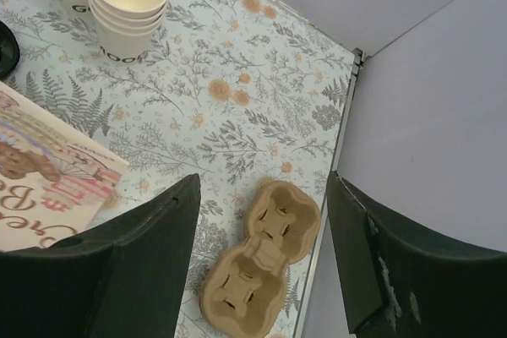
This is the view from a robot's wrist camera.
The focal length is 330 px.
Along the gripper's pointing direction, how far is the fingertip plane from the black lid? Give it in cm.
27.3
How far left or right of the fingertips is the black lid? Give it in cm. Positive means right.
-33.1
